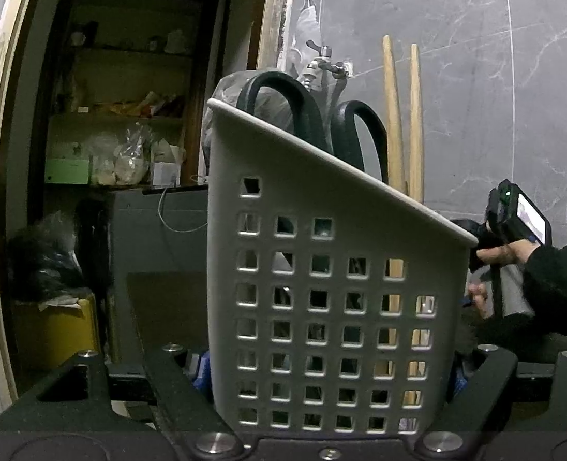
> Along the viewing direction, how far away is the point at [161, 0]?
Around 1.91 m
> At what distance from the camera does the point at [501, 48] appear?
Around 0.49 m
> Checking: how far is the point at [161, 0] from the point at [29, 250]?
Around 1.54 m
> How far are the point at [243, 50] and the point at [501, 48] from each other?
Around 1.36 m
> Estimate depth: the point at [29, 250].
Around 1.49 m
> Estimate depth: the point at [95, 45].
Around 1.80 m
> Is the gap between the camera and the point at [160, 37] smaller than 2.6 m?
Yes
